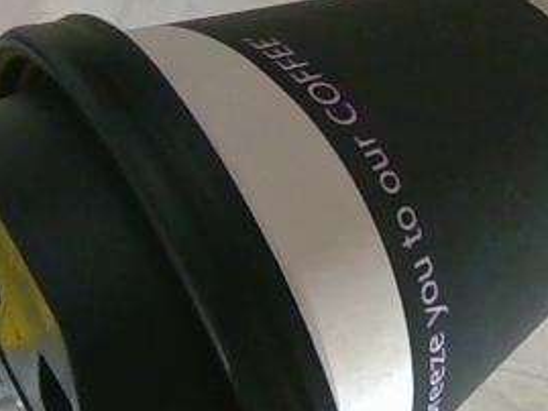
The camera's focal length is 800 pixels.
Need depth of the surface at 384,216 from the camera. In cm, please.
9.5 cm

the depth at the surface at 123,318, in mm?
86 mm

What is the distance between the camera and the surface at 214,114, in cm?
9.1 cm

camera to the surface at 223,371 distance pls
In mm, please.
83 mm

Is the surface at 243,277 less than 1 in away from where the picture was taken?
No

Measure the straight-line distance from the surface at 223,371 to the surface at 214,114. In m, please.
0.028 m

